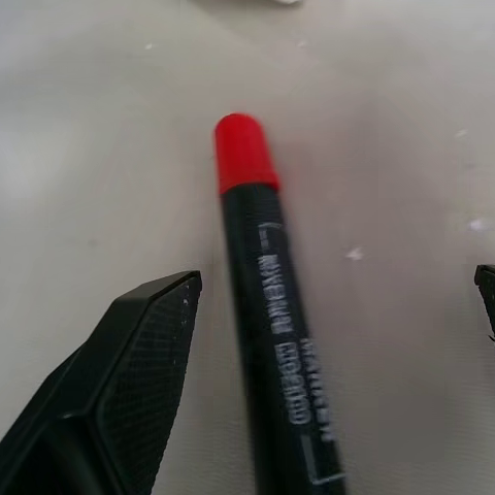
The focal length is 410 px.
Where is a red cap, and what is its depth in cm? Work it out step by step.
Position in the image: (242, 154)
Endpoints: (216, 155), (267, 150)
Apparent span = sqrt((267 - 216)^2 + (155 - 150)^2) = 51 px
Actual span ≈ 1.7 cm
Depth = focal length * actual span / apparent span = 410 * 1.7 / 51 = 13.7 cm
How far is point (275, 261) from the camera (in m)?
0.110
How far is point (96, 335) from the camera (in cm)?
6.5
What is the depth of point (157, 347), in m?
0.074
